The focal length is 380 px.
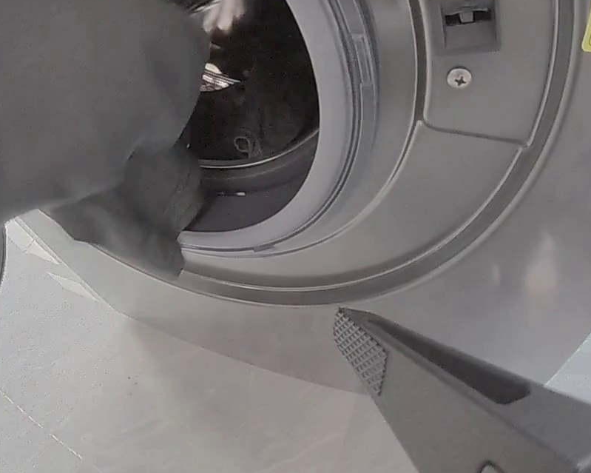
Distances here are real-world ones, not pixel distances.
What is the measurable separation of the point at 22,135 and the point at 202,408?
0.514 m

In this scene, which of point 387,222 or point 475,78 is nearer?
point 475,78

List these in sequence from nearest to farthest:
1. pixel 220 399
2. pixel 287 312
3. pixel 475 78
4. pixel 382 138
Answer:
pixel 475 78 < pixel 382 138 < pixel 287 312 < pixel 220 399

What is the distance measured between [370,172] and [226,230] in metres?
0.127

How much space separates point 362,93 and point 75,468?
2.087 ft

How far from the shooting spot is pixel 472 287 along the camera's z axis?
0.775 feet

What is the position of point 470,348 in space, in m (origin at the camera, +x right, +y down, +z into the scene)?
(0.135, 0.088, 0.310)

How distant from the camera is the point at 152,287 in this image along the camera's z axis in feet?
1.443

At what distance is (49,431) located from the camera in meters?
0.538

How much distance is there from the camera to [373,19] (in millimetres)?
119

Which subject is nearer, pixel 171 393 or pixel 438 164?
pixel 438 164

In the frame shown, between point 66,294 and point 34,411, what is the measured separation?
9.73 inches

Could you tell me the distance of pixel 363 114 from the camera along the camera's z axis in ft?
0.503

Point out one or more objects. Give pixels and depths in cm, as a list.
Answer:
- black garment [26,102]: 10.6 cm

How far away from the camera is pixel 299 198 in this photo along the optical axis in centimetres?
21.3

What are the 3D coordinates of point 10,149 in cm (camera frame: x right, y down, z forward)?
(-9.4, -2.5, 10.4)

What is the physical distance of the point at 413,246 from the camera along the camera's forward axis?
0.229m

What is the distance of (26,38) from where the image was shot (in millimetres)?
106
